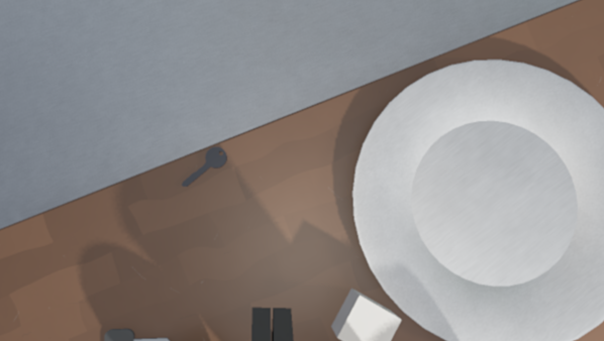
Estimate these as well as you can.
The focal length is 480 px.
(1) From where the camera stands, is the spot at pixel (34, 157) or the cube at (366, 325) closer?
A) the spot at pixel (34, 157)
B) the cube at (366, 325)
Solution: B) the cube at (366, 325)
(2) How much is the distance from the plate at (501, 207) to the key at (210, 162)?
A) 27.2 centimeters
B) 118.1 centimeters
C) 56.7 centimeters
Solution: A) 27.2 centimeters
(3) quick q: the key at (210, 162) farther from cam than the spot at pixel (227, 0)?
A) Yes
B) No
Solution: B) No
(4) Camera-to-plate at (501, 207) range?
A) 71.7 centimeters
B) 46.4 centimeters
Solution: B) 46.4 centimeters
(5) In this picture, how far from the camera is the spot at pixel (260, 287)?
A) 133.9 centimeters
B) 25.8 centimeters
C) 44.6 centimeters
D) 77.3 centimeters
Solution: C) 44.6 centimeters
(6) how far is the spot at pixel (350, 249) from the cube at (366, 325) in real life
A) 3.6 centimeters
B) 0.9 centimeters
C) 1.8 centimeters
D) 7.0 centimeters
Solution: D) 7.0 centimeters
